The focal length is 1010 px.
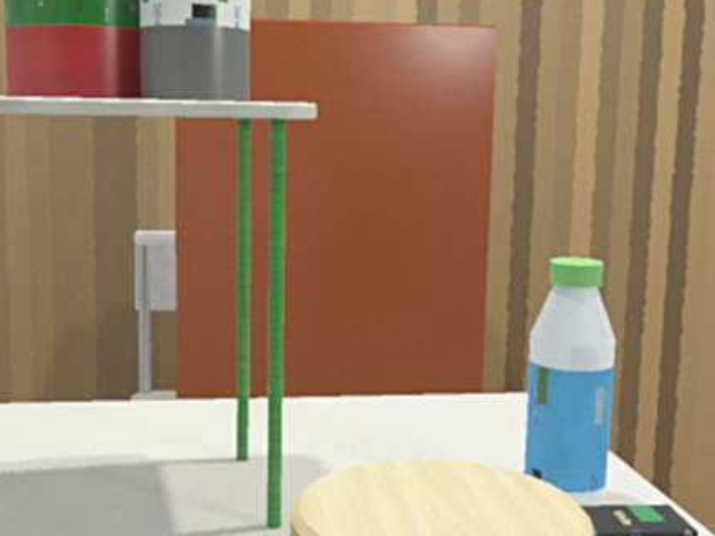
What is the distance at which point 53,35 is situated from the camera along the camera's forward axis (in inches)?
21.56

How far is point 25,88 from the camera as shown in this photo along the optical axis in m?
0.56

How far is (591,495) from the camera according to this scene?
1.972ft

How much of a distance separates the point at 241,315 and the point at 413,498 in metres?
0.43

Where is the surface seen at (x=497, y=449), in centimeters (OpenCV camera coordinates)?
(9.9, 12.9, 72.0)

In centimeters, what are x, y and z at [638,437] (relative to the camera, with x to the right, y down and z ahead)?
(77.7, 47.2, 282.9)

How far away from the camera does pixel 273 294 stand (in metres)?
0.55

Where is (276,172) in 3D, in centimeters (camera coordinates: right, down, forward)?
(-4.3, -5.1, 54.1)

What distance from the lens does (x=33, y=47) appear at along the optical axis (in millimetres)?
552

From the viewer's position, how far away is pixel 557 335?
23.22 inches

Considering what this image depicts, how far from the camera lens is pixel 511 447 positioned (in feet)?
2.38

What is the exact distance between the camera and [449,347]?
5.563 feet

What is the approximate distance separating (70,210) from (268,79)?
1.15 m

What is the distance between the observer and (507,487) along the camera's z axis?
24.9cm
